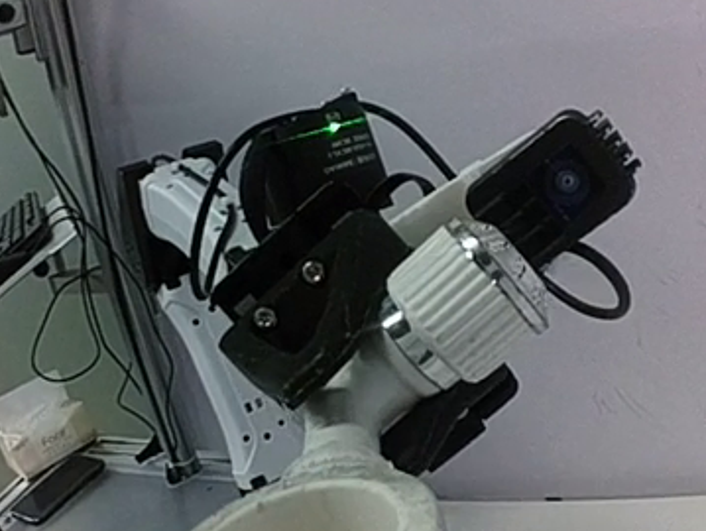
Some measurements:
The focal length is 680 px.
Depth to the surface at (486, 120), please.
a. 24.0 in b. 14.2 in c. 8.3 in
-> a
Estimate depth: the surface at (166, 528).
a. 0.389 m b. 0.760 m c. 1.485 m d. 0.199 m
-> b
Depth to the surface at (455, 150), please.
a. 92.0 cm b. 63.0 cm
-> b
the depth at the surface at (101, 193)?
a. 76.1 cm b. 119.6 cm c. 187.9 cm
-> a
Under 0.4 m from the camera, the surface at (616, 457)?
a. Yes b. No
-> b
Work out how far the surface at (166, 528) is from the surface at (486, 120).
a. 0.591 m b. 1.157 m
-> a
